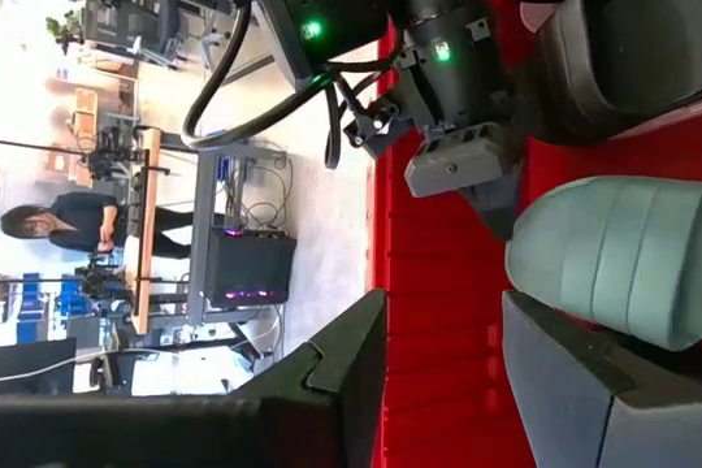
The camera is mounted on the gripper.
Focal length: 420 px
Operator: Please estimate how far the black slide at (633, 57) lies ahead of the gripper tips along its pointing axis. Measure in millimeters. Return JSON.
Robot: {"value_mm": 227}
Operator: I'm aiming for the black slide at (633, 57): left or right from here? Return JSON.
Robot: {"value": "right"}
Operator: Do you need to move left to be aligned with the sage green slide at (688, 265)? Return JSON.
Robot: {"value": false}
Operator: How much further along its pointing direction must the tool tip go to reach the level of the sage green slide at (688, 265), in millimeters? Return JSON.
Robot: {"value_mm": 120}
